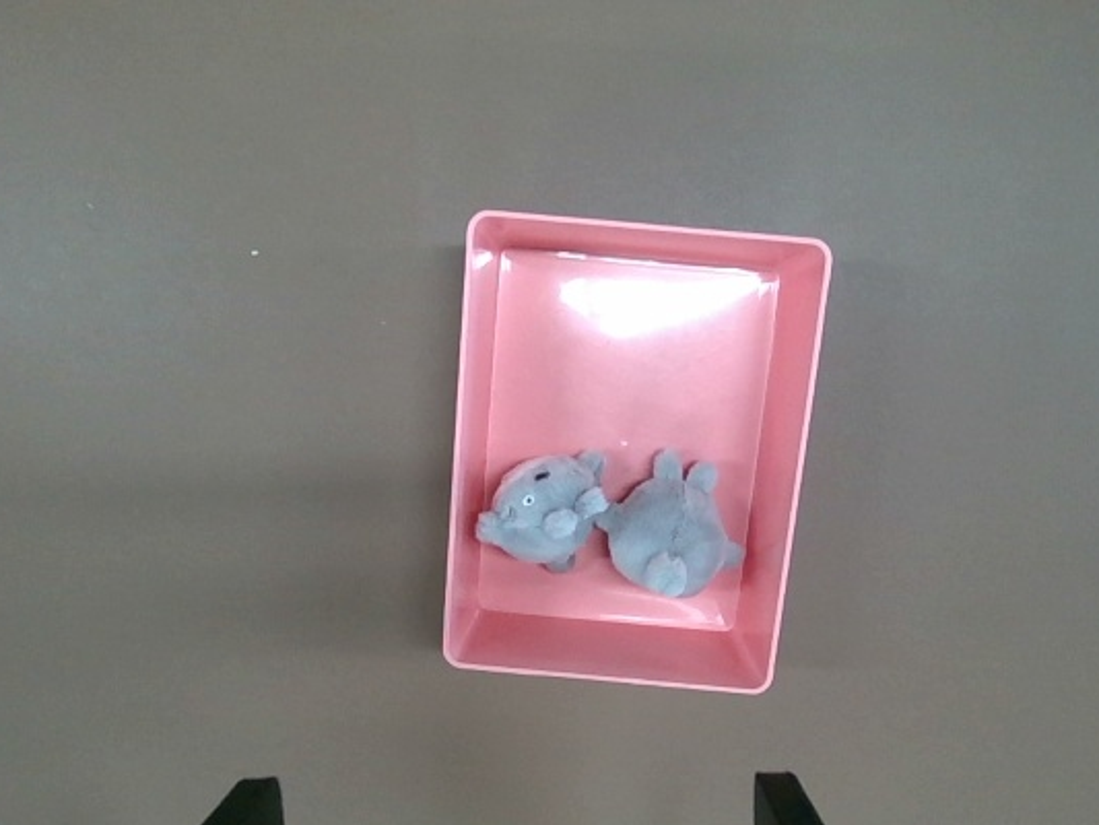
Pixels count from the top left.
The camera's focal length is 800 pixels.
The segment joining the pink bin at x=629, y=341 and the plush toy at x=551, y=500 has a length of 14.7 centimetres.
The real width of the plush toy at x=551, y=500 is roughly 7.6 centimetres.
